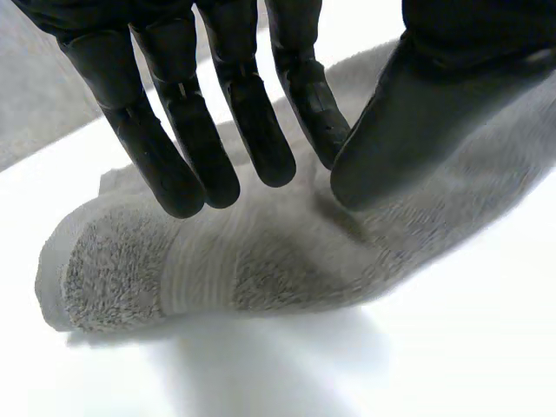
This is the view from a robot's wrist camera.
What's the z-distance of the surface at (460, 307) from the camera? approximately 20.9 centimetres
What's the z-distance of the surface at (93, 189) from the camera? approximately 43.0 centimetres
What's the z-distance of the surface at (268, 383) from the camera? approximately 20.9 centimetres
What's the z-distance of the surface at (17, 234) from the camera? approximately 39.6 centimetres
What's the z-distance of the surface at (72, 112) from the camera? approximately 56.8 centimetres
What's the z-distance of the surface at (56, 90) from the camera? approximately 54.4 centimetres
